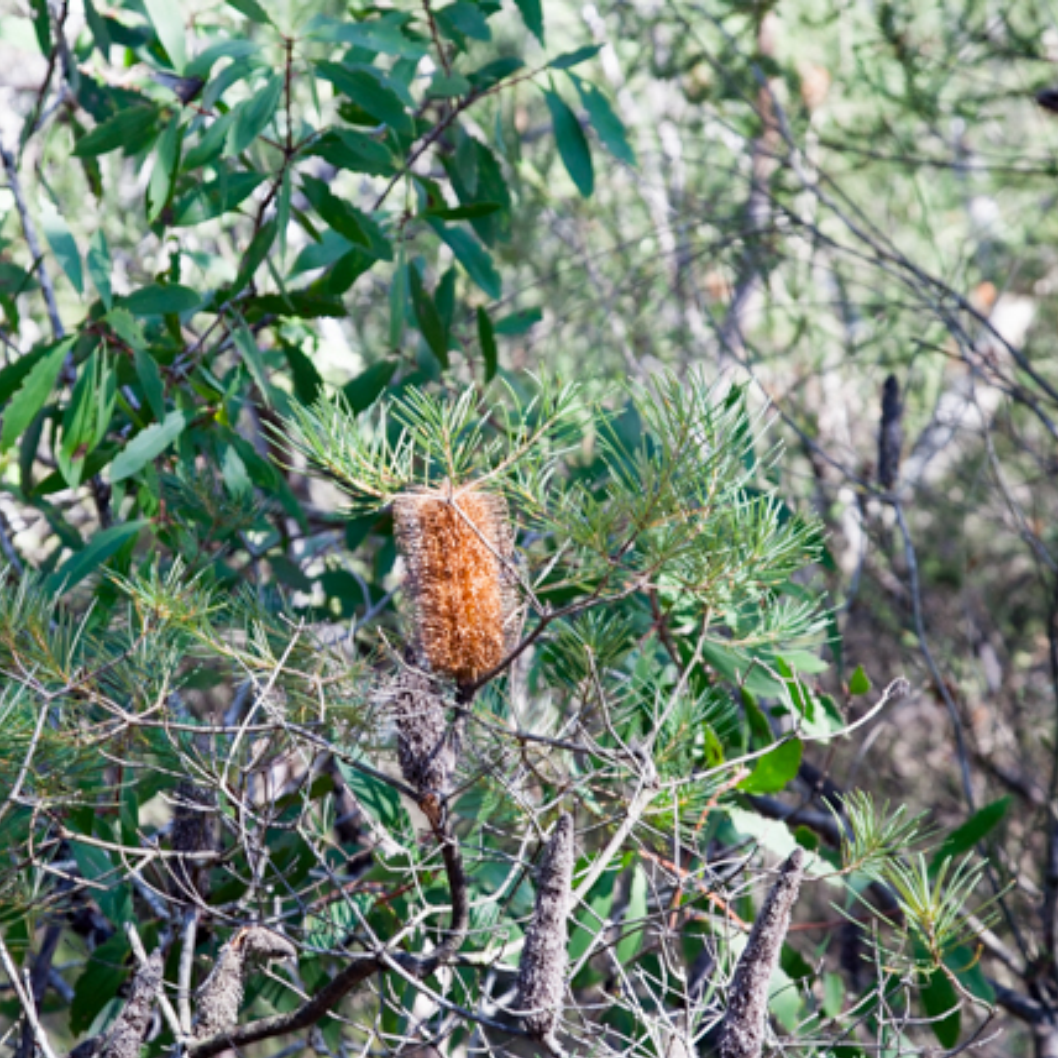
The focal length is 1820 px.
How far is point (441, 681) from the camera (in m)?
0.85
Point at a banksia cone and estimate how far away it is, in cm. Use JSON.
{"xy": [757, 980], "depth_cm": 79.1}
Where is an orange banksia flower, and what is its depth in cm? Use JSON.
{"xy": [458, 577], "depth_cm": 84.0}
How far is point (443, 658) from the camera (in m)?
0.85
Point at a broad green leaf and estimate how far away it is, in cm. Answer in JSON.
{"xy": [33, 394], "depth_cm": 113.7}
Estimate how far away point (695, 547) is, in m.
0.86
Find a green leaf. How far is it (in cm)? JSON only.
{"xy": [369, 35], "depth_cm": 108.7}
